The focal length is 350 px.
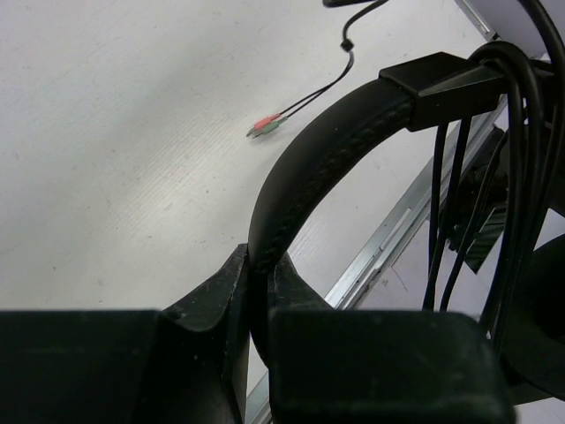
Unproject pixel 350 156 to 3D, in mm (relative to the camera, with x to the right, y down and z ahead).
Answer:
(20, -16, 94)

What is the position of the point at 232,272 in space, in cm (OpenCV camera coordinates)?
(-1.4, 1.8, 10.9)

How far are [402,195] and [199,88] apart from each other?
0.982 feet

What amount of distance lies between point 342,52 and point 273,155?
0.182m

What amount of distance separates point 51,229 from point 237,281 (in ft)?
1.070

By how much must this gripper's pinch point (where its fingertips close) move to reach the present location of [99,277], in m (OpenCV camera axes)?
(-0.177, 0.048, 0.205)

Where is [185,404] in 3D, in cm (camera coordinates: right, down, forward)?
(-1.4, 2.9, 5.2)

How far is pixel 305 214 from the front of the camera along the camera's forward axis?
0.101m

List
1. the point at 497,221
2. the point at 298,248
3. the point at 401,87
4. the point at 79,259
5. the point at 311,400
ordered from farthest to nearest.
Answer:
the point at 497,221, the point at 298,248, the point at 79,259, the point at 401,87, the point at 311,400

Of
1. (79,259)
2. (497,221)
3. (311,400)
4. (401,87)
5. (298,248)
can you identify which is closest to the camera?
(311,400)

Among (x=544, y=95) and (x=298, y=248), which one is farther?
(x=298, y=248)

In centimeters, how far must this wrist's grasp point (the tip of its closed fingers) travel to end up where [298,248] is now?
27.8

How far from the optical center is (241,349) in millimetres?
92

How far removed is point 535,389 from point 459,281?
1.210ft

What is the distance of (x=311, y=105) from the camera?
0.449 metres

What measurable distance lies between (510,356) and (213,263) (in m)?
0.296

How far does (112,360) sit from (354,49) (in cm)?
52.3

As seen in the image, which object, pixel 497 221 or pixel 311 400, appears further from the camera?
pixel 497 221

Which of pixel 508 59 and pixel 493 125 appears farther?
pixel 493 125

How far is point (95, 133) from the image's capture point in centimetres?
36.7

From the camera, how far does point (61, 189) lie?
1.155 feet

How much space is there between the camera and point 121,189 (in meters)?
0.370

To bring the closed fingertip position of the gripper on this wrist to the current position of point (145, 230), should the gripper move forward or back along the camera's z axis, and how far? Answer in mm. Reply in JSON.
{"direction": "forward", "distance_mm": 223}

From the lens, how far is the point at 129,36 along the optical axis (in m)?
0.388

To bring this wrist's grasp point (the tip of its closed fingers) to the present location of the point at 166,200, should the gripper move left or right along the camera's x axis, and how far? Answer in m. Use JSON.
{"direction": "left", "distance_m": 0.116}

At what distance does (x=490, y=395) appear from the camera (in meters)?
0.029

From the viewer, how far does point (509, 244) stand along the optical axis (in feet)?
0.332
